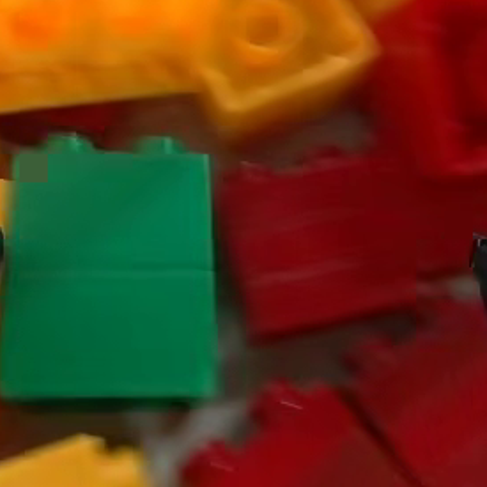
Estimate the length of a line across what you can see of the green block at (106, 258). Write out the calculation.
Real span ≈ 3.7 cm
Opposite edges: (106, 153), (106, 397)
Span in the image = 397 − 153 = 244 px
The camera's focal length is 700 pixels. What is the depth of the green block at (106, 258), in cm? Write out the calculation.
Distance = focal length × real span / span in the image = 700 × 3.7 / 244 = 10.6 cm
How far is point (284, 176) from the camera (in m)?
0.123
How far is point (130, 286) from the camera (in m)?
0.103
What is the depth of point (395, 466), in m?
0.107
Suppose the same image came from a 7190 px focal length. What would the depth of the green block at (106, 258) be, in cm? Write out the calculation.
Distance = focal length × real span / span in the image = 7190 × 3.7 / 244 = 109.0 cm
